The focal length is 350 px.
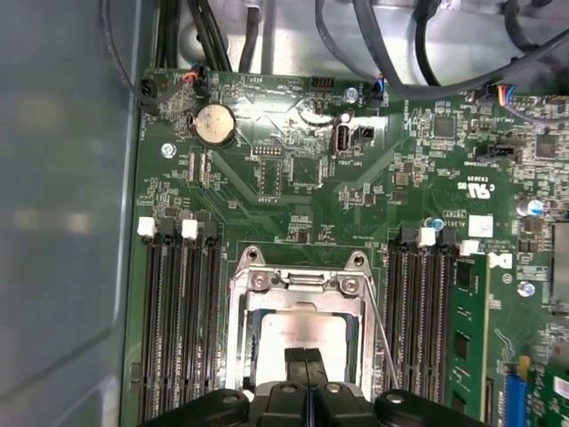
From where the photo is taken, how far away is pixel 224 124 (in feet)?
0.588

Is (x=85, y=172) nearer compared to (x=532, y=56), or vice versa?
(x=85, y=172)

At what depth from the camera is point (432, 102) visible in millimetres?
191

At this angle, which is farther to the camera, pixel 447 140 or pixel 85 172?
pixel 447 140

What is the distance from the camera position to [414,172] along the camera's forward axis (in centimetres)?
18.9

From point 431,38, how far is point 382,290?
5.87 inches

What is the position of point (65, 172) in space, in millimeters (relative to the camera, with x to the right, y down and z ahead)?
(-77, -16, 124)

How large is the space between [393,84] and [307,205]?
72mm

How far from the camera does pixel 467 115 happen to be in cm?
19.1

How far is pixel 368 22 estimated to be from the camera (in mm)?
133

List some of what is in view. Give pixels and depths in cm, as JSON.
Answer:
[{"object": "green motherboard", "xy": [293, 170], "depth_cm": 18.6}, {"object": "cpu", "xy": [298, 338], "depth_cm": 17.5}]

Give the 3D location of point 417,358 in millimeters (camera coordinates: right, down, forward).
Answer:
(70, 73, 182)

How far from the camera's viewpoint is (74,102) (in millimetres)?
128

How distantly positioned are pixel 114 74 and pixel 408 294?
0.178 m

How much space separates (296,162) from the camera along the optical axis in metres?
0.186

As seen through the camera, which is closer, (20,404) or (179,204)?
(20,404)

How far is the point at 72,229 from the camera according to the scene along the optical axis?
0.433ft

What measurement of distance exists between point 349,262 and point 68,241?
0.128 metres
